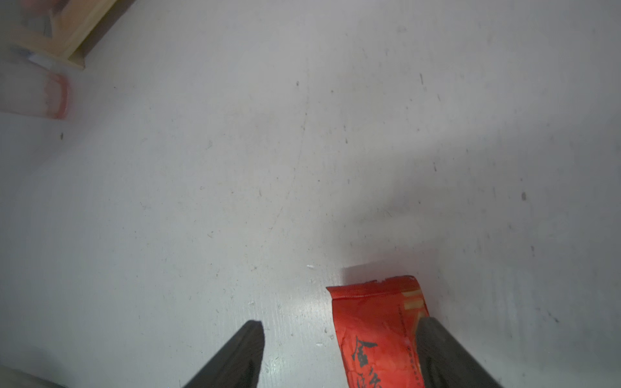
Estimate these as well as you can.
[request] Measure the gap from the fingertips to the bag located at (x=376, y=329). Report lengths in centimetres. Digits only.
[reply] 3.7
